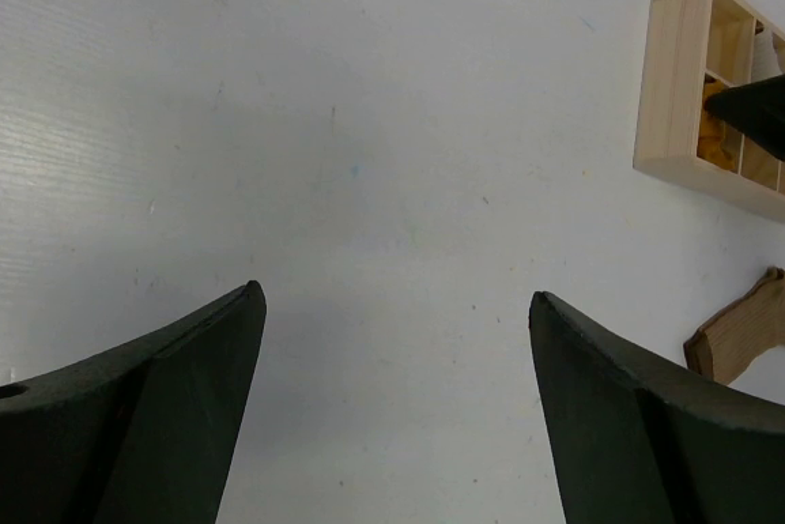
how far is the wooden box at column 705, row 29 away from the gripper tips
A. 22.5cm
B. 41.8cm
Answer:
B
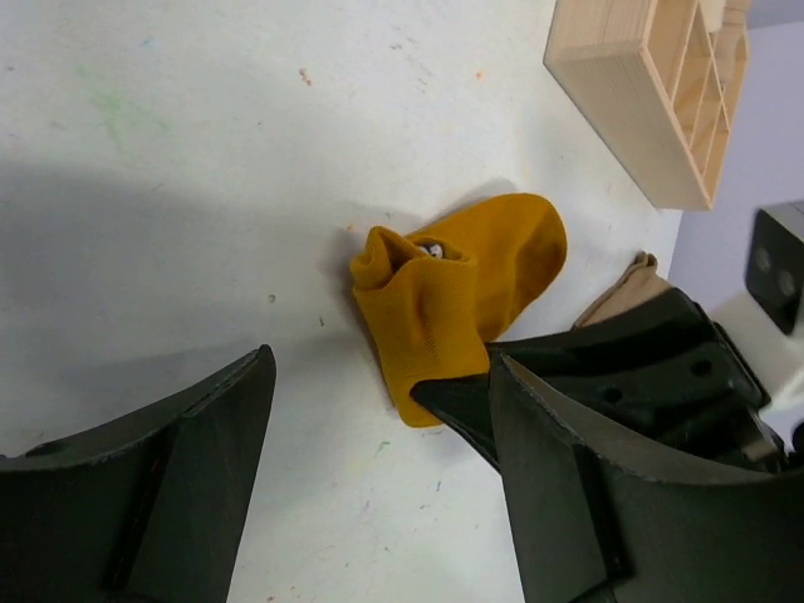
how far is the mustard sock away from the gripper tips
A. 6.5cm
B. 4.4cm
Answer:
B
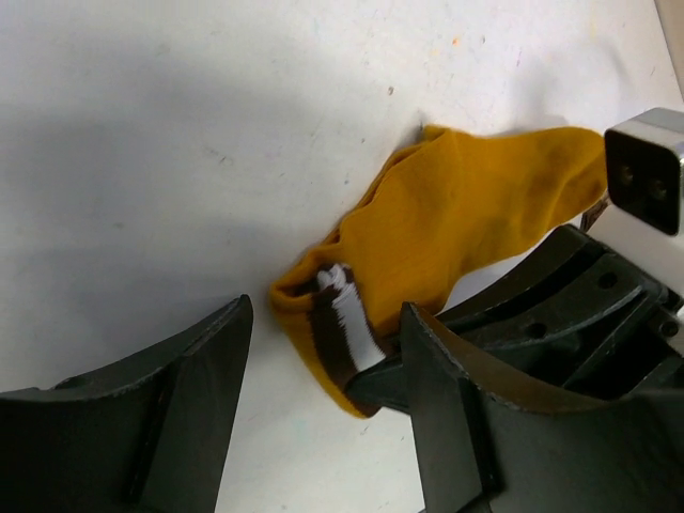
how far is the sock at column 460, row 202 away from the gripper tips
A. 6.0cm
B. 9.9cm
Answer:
B
